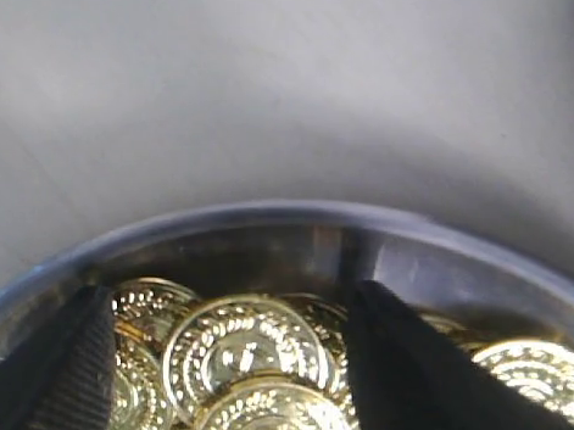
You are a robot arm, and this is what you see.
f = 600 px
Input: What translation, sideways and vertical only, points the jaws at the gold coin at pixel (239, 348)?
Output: 0.1cm right, then 0.4cm down
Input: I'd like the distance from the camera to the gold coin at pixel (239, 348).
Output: 12.2cm
